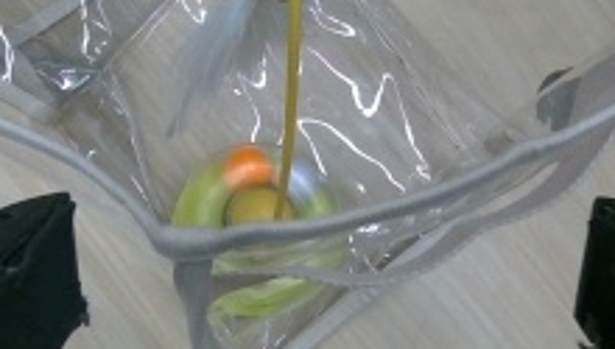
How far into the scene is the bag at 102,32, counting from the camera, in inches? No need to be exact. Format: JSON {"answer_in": 14}
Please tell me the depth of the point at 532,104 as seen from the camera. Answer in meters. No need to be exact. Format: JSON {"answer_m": 0.39}
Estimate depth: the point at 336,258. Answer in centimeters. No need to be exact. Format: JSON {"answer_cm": 35}
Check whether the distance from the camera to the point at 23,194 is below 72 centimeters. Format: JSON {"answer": true}
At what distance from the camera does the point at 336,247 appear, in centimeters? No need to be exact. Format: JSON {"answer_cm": 35}
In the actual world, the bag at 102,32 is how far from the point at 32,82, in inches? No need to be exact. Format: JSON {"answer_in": 2}
